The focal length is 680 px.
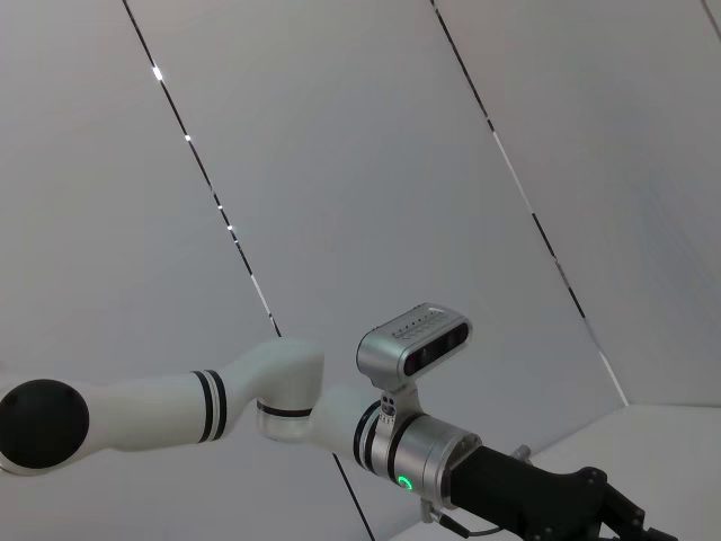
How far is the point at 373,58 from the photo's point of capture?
99.0 cm

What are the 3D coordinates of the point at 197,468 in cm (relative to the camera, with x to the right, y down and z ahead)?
(-21.8, 25.0, 87.6)

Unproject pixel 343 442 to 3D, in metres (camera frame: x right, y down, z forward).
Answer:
(-0.021, 0.139, 0.558)

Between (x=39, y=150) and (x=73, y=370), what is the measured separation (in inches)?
11.20

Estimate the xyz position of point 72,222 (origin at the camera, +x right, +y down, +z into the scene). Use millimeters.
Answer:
(-378, -63, 880)

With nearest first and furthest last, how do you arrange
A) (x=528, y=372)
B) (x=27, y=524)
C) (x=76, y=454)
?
(x=76, y=454)
(x=27, y=524)
(x=528, y=372)

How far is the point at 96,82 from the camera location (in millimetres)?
906

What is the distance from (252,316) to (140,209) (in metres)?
0.203

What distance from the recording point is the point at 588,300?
960 mm

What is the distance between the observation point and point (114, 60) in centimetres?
91.4

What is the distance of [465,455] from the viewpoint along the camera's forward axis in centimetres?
50.9

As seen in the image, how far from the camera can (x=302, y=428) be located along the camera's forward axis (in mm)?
594

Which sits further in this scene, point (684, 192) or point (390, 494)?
point (390, 494)

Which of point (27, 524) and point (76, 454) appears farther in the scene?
point (27, 524)

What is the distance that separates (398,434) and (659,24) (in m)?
0.485

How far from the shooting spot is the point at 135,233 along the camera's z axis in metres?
0.895

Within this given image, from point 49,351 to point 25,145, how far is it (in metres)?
0.264

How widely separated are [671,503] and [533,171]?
0.488 m

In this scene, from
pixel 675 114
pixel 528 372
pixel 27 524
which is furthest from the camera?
pixel 528 372

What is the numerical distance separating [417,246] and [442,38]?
312mm

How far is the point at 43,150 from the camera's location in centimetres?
88.4

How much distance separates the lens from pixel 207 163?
92.9 centimetres

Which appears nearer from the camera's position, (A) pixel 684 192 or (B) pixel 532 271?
(A) pixel 684 192
